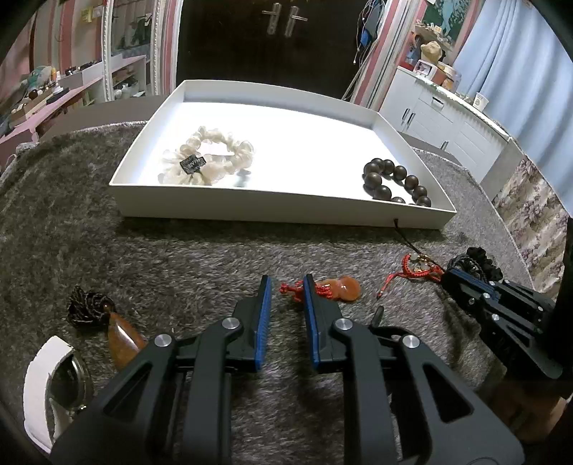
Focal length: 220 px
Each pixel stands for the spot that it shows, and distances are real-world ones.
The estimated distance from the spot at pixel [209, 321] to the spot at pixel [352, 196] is 173 millimeters.
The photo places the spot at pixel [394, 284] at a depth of 161 millimeters.
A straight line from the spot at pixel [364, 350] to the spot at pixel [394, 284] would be 115 millimeters long.
